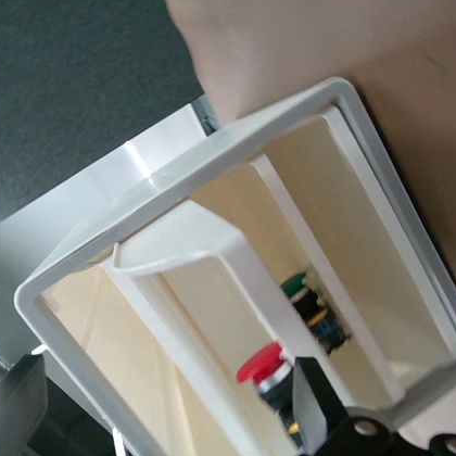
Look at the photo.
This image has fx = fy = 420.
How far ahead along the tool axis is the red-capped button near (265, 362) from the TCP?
5.1in
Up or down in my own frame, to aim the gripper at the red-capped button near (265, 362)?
down
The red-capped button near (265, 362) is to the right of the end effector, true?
yes
